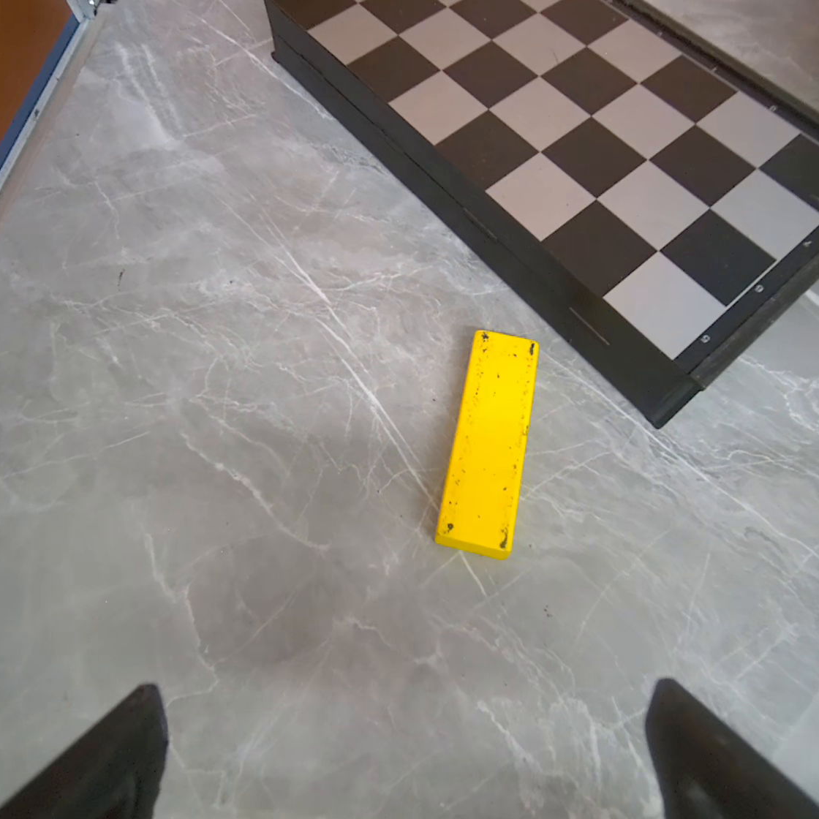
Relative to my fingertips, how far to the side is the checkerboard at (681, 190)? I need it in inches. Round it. 5 inches to the right
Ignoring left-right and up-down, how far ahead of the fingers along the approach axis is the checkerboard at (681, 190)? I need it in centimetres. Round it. 18 centimetres
